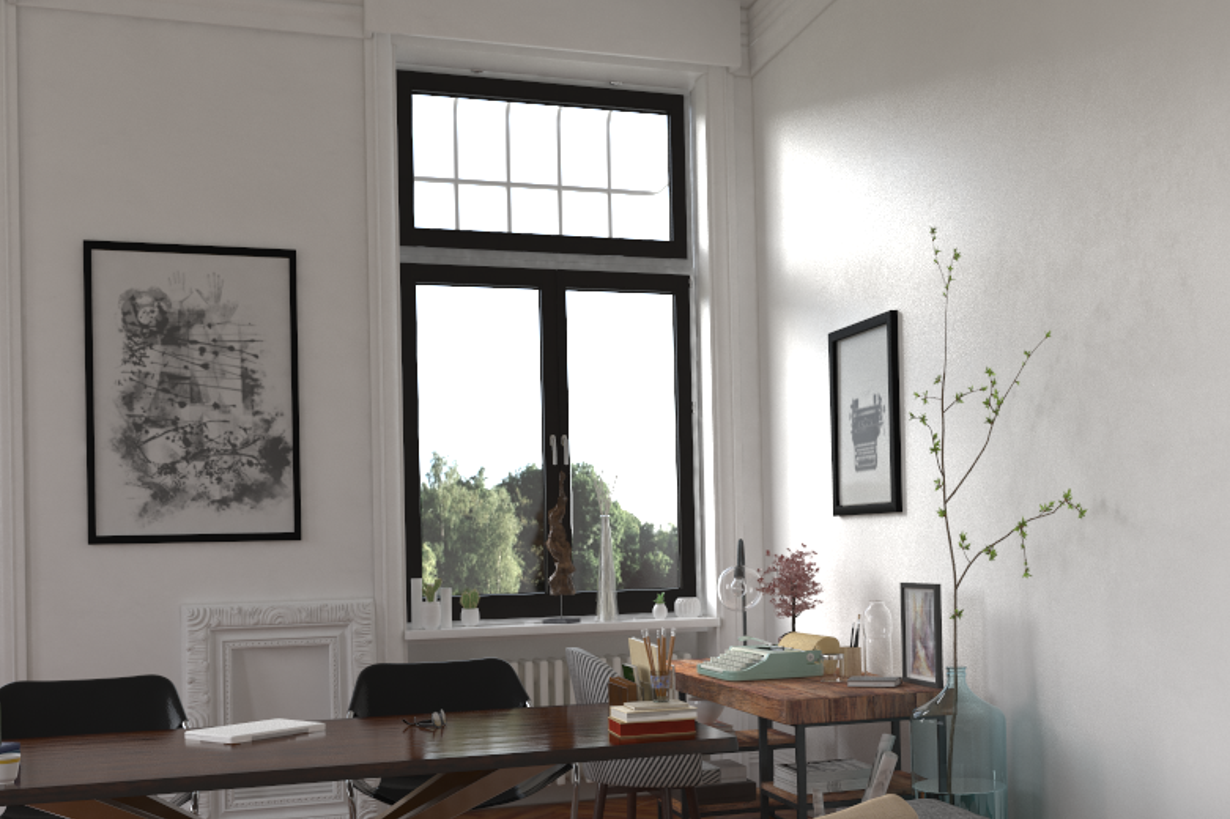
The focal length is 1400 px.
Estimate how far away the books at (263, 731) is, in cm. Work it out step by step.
Endpoints: (186, 740), (322, 723)
Actual size ≈ 40.1 cm
Size in pixels = √((322 − 186)² + (740 − 723)²) = 137 px
Distance = focal length × actual size / size in pixels = 1400 × 40.1 / 137 = 409.8 cm
